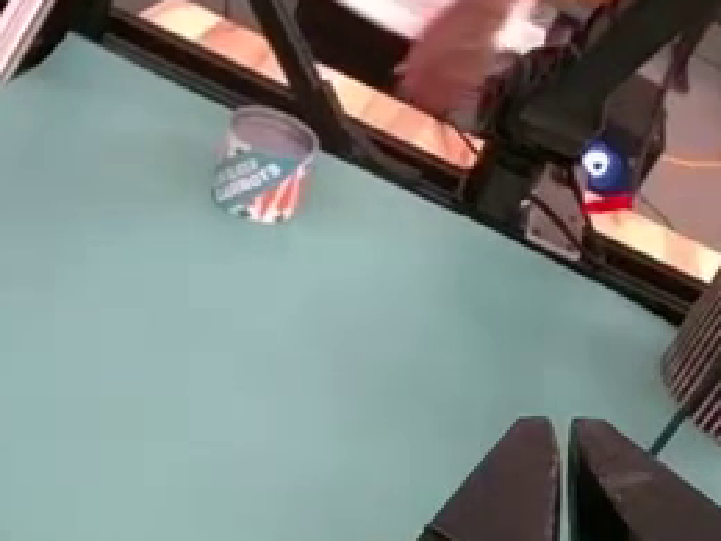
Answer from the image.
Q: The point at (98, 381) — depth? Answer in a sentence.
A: The distance between the lens and the point at (98, 381) is 506 millimetres.
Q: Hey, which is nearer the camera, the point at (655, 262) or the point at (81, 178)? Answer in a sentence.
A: Looking at the point at (655, 262) and the point at (81, 178), what sits nearer the lens is the point at (81, 178).
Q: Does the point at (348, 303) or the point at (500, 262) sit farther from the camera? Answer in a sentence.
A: Checking the point at (348, 303) against the point at (500, 262), the farther from the camera turns out to be the point at (500, 262).
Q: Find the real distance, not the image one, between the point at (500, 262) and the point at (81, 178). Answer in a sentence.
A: Going straight from the point at (500, 262) to the point at (81, 178) covers 322 millimetres.
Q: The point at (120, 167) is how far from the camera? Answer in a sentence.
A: In camera coordinates, the point at (120, 167) has a depth of 673 millimetres.
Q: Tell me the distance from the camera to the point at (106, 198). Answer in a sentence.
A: Looking through the camera, the point at (106, 198) is about 638 millimetres away.
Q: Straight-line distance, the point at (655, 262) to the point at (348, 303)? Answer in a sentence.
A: The 3D distance between the point at (655, 262) and the point at (348, 303) comes to 314 millimetres.
